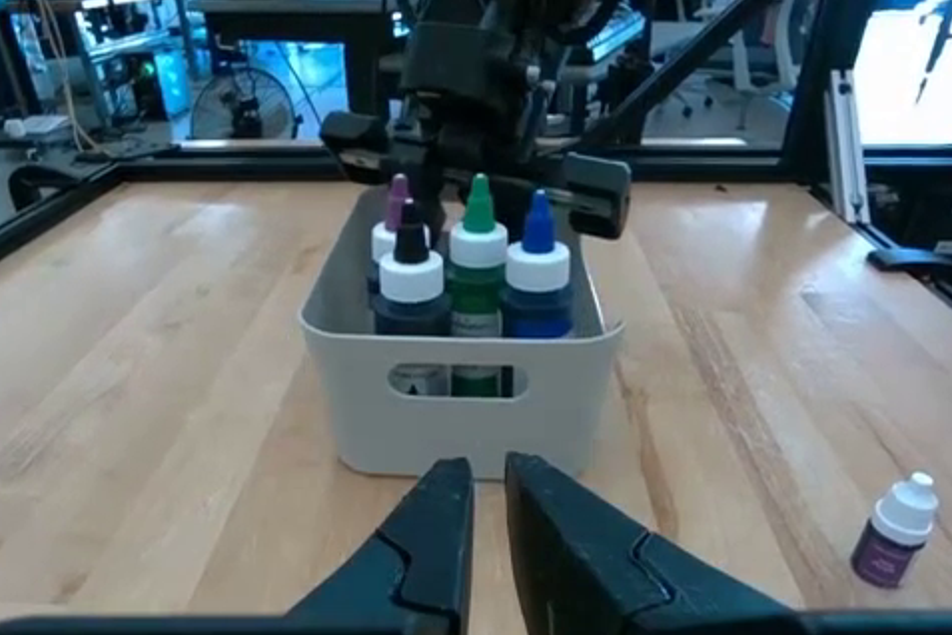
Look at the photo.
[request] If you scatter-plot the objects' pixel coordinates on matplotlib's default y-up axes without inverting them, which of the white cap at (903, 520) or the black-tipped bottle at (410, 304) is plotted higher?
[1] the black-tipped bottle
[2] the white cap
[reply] [2] the white cap
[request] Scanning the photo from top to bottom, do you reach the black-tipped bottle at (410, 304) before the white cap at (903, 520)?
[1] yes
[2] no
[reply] [1] yes
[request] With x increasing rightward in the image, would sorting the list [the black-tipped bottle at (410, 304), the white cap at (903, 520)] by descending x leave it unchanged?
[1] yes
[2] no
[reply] [2] no
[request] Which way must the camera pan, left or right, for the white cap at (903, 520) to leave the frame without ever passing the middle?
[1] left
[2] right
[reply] [1] left
